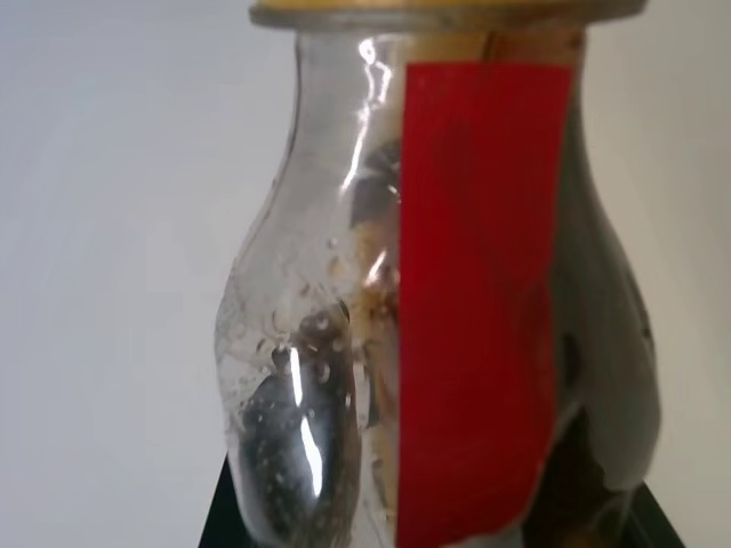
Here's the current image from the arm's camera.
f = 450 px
does the camera sit more than 16cm from point column 507, row 429
(A) Yes
(B) No
(B) No
Which of these two is further from the camera: point column 439, row 204, point column 512, row 422?
(A) point column 512, row 422
(B) point column 439, row 204
(B) point column 439, row 204
Point column 443, row 291 nearer to the lens than point column 452, row 417?
(A) No
(B) Yes
(A) No
How far from the camera would you say point column 551, row 504 is?
(A) 5.7cm
(B) 8.4cm
(C) 3.8cm
(A) 5.7cm
how about point column 448, row 104, is it farther than 30cm from the camera
(A) Yes
(B) No
(B) No
